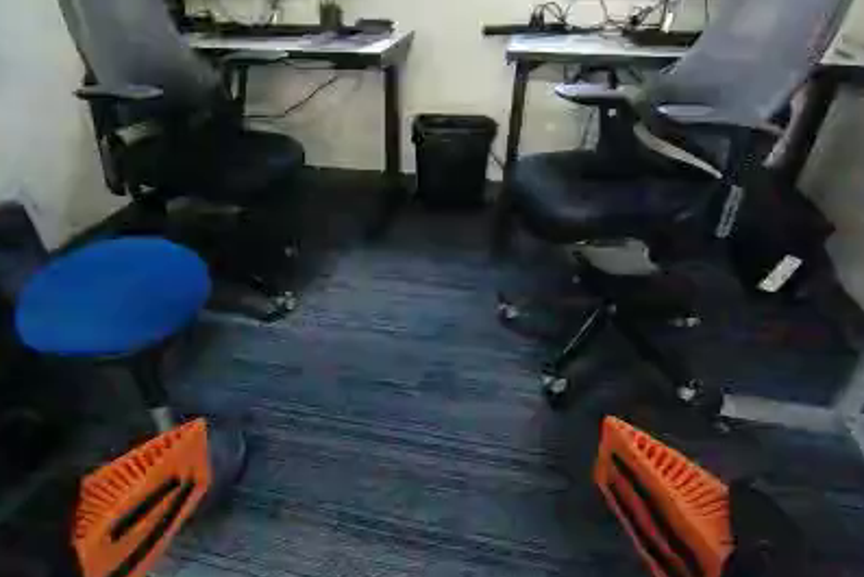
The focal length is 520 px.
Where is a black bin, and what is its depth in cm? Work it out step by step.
Location: (451, 140)
Opposite edges: (416, 161), (486, 161)
Size in pixels = 486 - 416 = 70 px
Actual size ~ 30.9 cm
Depth = focal length * actual size / size in pixels = 520 * 30.9 / 70 = 229.5 cm
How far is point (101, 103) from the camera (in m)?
1.246
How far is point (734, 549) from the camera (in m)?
0.119
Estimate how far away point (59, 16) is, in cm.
188.0
